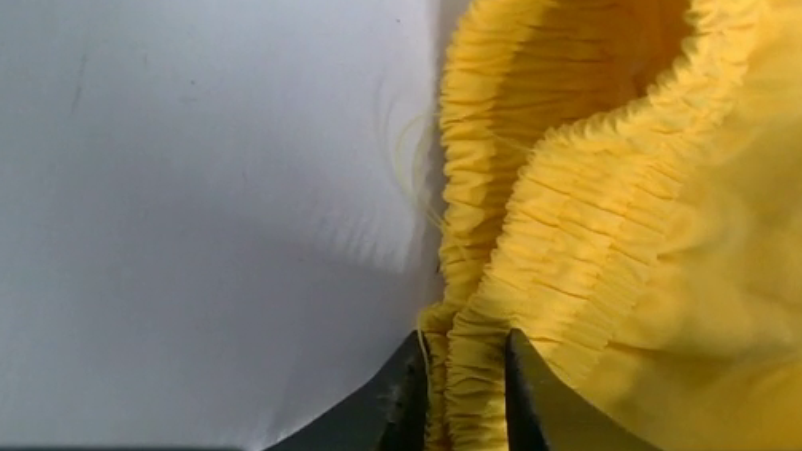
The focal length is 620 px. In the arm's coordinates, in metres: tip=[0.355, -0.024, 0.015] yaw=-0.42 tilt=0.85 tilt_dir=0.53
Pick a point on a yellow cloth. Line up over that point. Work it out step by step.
Yellow cloth: pixel (708, 131)
Spot straight below the gripper: (463, 345)
Gap right in the picture ≈ 0.052 m
Gap up in the picture ≈ 0.050 m
Picture right, in the arm's axes = (cos(yaw), sin(yaw)) = (cos(-0.42), sin(-0.42)) = (0.913, -0.408)
Picture up, in the arm's axes = (-sin(yaw), cos(yaw)) = (0.408, 0.913)
Move = gap right * picture right + gap up * picture up = 0.052 * (0.913, -0.408) + 0.050 * (0.408, 0.913) = (0.068, 0.024) m
New position = tip + move = (0.355, -0.024) + (0.068, 0.024) = (0.423, 0.000) m
Distance to move = sqrt(0.068^2 + 0.024^2) = 0.072 m
Lined up before the move (within 0.02 m)? 0.072 >= 0.02, so no
